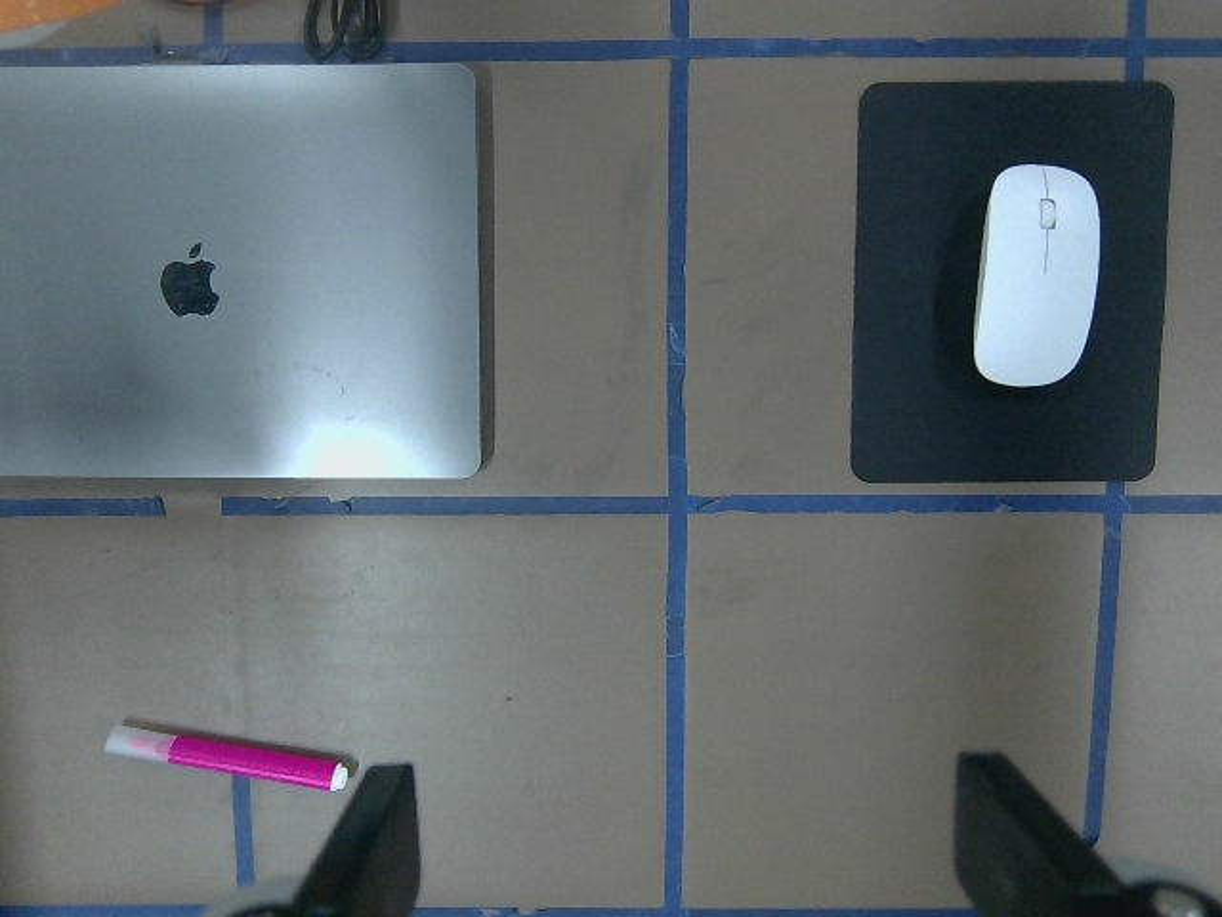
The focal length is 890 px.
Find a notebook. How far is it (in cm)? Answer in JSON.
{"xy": [239, 247], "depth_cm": 45.9}
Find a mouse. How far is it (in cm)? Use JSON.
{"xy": [1037, 285], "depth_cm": 43.9}
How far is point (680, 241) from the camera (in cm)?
46.3
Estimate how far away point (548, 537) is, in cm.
48.1
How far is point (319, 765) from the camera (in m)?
0.49
